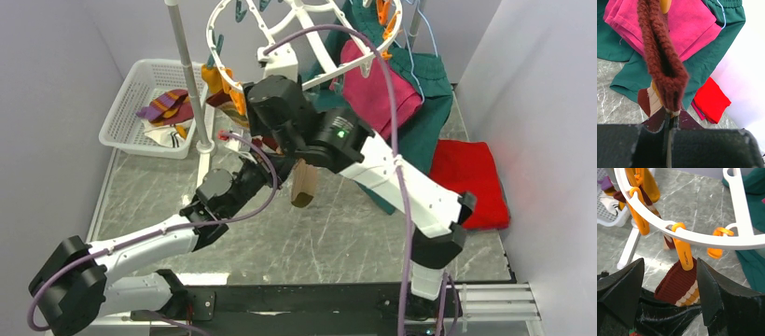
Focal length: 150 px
the orange clip located at x=683, y=254 left-right offset from the fingertips = 15 millimetres right
the orange clip located at x=683, y=254 forward offset from the gripper tips along the gripper's pointing direction = 21 millimetres
